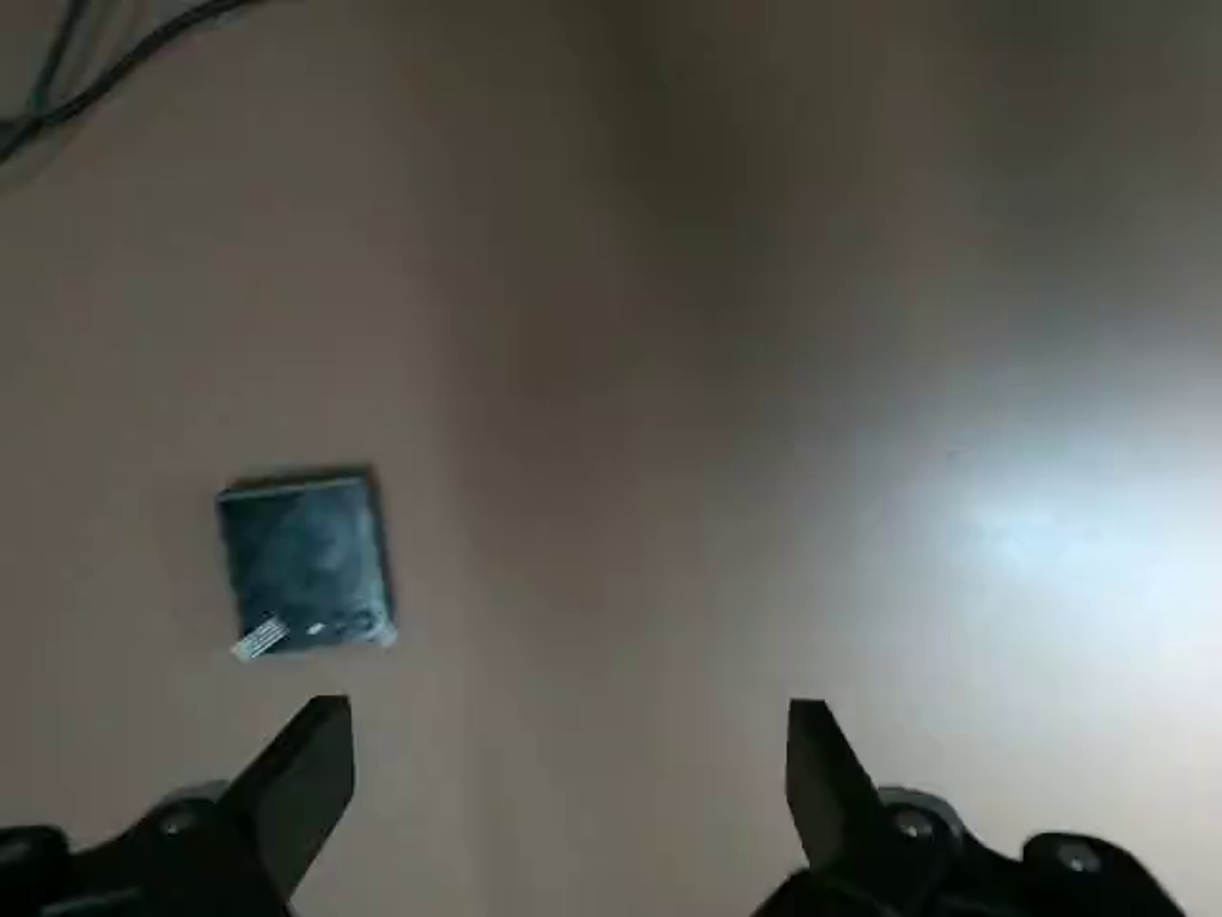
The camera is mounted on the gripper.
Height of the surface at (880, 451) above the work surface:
0.00 metres
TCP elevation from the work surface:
0.24 metres
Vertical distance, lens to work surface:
0.39 metres
